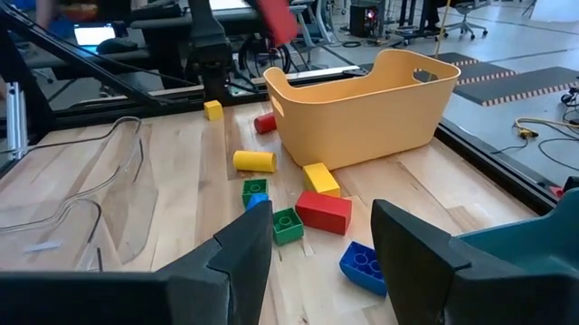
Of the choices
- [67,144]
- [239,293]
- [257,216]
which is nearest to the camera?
[239,293]

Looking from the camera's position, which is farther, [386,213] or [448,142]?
[448,142]

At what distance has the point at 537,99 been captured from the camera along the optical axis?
268.9 centimetres

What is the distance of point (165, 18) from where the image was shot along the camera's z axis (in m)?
0.904

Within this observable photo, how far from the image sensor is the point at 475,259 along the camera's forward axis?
62 millimetres

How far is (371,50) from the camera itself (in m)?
4.199

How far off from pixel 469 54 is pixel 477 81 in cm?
101.6

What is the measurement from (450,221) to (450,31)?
568.2cm

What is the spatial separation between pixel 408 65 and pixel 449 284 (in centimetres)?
54.3

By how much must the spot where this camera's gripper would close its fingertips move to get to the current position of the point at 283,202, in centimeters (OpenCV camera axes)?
(-2.3, 3.3, 27.7)

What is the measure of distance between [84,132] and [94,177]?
199mm

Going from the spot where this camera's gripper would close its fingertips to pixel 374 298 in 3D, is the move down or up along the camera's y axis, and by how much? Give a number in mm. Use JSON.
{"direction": "down", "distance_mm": 106}

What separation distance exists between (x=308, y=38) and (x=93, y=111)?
104.66 inches

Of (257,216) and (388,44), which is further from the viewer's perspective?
(388,44)

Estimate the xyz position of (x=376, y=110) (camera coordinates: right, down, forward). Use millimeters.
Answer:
(111, -70, 386)

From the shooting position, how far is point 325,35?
298.8 cm

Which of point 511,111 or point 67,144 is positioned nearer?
point 67,144

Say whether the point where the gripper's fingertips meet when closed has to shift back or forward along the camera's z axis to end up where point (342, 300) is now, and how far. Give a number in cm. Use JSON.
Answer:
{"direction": "forward", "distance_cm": 16.0}

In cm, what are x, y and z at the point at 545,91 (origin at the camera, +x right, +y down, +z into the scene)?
(247.2, -71.0, 283.3)

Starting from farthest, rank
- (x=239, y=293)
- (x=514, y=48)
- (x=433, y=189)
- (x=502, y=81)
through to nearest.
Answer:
(x=514, y=48) → (x=502, y=81) → (x=433, y=189) → (x=239, y=293)

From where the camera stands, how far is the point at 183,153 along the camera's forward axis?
0.506 m

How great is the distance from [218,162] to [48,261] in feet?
0.795

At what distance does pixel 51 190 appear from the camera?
0.436m

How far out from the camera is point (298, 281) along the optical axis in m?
0.288

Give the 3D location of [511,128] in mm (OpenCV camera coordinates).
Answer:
(1739, -280, 2300)

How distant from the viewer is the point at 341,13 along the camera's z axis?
5.428 m

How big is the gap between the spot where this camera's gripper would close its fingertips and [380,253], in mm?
25
